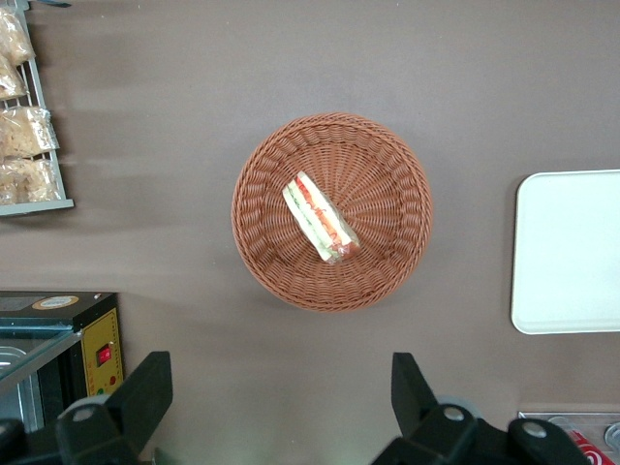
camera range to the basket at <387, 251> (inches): 23.4
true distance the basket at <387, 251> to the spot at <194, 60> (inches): 16.5
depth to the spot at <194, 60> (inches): 22.5
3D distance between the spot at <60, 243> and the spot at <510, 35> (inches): 30.8
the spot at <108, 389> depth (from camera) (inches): 23.7
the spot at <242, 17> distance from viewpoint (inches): 22.0
